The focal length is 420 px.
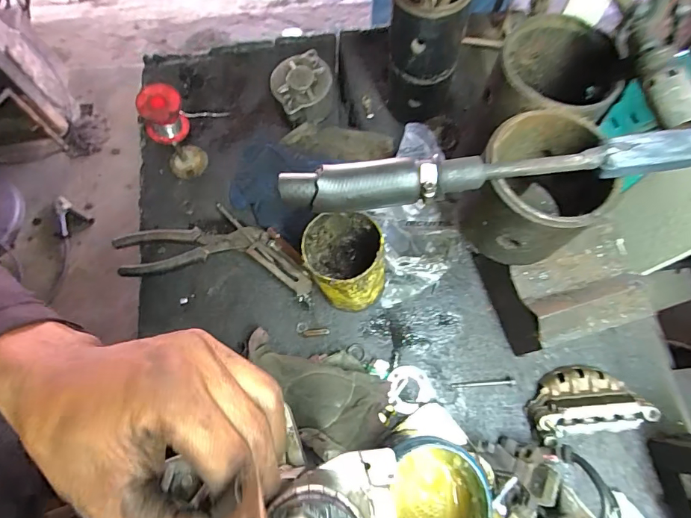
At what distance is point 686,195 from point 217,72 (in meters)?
0.65

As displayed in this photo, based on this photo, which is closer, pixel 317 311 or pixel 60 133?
pixel 317 311

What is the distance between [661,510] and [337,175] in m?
0.45

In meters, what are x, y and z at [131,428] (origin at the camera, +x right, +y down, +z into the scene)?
(-0.088, 0.070, 0.174)

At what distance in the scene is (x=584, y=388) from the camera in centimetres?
43.0

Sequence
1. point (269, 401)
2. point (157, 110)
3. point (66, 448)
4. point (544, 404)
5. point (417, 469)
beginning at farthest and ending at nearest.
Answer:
point (157, 110) > point (544, 404) > point (417, 469) > point (269, 401) > point (66, 448)

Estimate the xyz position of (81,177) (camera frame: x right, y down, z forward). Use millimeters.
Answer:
(-952, -295, 1525)

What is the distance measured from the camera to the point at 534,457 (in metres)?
0.40

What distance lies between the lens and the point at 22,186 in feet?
4.95

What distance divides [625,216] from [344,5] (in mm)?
1976

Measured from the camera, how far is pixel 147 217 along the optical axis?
0.54m

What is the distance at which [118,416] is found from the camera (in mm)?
175

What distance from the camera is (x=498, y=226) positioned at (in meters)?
0.29

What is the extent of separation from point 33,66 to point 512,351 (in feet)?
5.57

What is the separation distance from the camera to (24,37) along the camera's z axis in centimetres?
145.3

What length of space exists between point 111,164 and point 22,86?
328 millimetres

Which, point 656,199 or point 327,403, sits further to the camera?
point 656,199

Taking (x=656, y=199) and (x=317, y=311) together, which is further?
(x=656, y=199)

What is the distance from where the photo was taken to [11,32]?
135.2cm

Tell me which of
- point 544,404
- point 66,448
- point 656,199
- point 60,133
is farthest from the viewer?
point 60,133

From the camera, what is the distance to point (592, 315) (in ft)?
1.28

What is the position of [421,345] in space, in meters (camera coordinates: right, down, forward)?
(0.084, 0.095, 0.465)

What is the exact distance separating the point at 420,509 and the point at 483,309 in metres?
0.21
